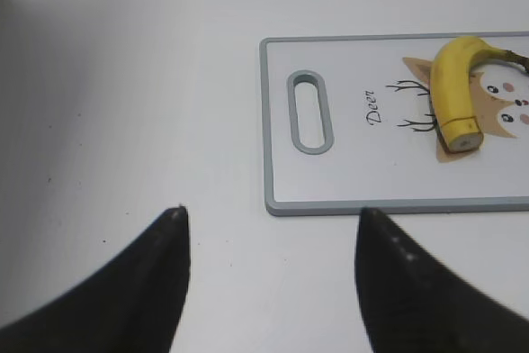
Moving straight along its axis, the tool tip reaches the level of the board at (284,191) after 241 millimeters.
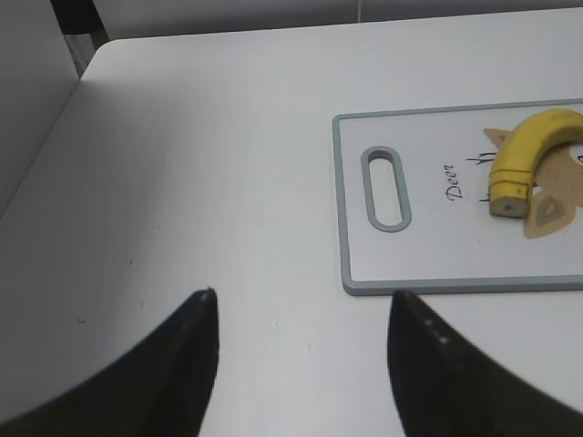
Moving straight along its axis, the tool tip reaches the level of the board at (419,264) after 240 millimeters.
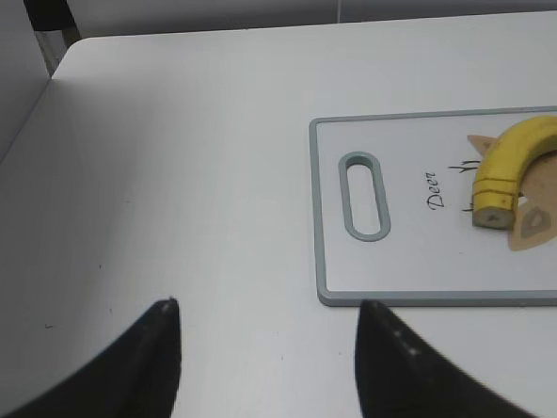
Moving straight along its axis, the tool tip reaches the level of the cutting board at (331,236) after 277 millimeters.
